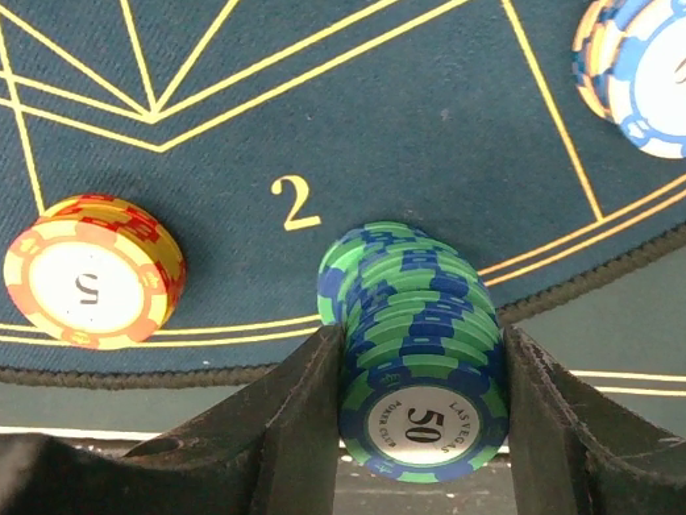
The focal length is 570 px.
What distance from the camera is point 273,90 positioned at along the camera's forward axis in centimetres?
15.1

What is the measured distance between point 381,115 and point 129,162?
0.07 meters

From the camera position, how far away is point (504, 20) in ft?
0.45

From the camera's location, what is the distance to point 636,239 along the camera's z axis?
166 mm

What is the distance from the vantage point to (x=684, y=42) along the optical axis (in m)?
0.12

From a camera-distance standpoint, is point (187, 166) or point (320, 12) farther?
point (187, 166)

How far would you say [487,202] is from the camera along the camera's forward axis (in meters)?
0.16

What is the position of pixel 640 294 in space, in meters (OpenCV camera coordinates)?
(0.100, 0.012, 0.179)

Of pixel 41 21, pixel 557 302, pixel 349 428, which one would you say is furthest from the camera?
pixel 557 302

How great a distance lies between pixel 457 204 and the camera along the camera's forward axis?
164mm

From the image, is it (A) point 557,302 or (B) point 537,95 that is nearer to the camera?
(B) point 537,95

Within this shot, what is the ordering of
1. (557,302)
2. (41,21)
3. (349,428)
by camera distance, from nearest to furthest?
(349,428) → (41,21) → (557,302)

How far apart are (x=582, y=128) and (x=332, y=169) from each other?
70 mm

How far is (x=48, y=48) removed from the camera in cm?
15.1

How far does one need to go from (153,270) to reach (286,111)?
5.4cm

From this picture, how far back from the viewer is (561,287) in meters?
0.18

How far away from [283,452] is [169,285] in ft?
0.29

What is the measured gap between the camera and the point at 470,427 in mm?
126

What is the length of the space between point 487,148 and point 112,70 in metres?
0.10

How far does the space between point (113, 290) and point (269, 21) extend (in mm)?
80

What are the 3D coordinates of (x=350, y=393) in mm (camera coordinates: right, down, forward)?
(2, 30, 126)

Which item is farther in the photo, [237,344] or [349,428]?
[237,344]

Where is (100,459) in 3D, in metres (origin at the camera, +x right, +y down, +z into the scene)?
(-0.017, 0.015, 0.044)
